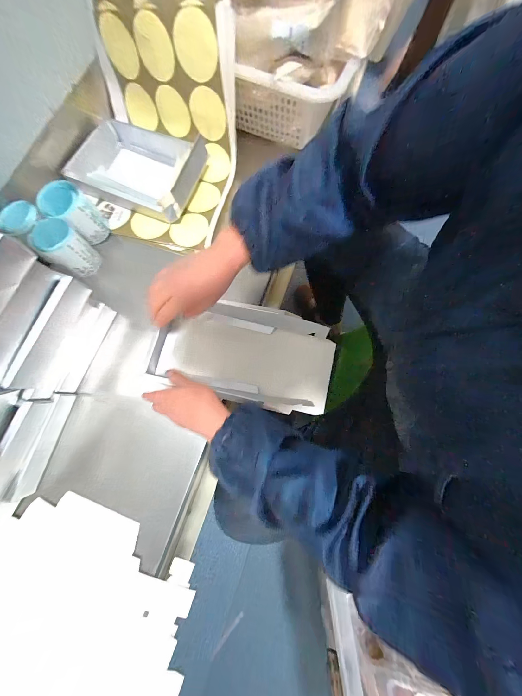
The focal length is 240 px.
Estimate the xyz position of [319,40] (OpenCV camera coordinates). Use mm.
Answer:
(89, -468, 368)

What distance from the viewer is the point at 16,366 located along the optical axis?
0.313 meters

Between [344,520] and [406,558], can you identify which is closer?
[406,558]

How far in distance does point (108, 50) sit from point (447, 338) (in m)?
0.794

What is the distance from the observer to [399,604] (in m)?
0.192

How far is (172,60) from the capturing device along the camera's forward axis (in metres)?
0.431

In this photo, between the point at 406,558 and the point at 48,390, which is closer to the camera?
the point at 406,558

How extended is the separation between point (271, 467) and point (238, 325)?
256mm

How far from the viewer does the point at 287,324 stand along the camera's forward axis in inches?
16.98

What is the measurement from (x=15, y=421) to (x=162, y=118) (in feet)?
2.098

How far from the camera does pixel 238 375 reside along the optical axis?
0.444 m

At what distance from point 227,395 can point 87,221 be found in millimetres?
411

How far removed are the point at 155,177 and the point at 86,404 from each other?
48.9cm

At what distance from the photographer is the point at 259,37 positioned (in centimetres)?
38.1

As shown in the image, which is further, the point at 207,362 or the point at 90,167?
the point at 90,167

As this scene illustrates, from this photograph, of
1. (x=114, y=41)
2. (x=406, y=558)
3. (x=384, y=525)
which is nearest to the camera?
(x=406, y=558)

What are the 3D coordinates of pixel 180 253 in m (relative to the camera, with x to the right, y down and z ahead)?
(-0.164, -0.193, 0.492)

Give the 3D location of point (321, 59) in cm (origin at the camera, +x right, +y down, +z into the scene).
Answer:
(9.8, -46.8, 39.2)

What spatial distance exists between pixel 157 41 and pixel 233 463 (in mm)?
697

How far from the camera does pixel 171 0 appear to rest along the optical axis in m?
0.373

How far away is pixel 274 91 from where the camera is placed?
1.423 feet

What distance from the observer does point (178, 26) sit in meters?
0.386

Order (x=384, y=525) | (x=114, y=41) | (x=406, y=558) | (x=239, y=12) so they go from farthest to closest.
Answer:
(x=114, y=41)
(x=239, y=12)
(x=384, y=525)
(x=406, y=558)
